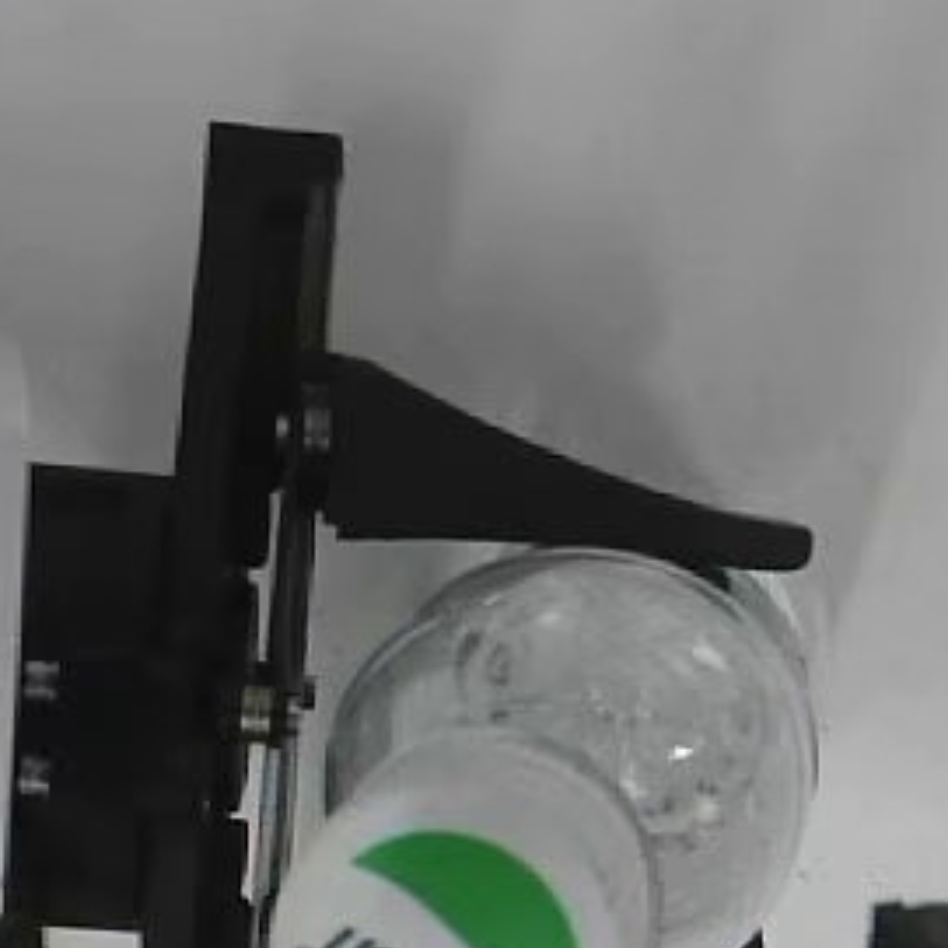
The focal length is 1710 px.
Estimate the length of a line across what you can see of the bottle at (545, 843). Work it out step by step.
Actual size ≈ 5.5 cm
Endpoints: (325, 774), (765, 913)
Apparent size = sqrt((765 - 325)^2 + (913 - 774)^2) = 461 px
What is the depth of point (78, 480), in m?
0.226
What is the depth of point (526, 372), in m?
0.312
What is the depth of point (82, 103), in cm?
31.9
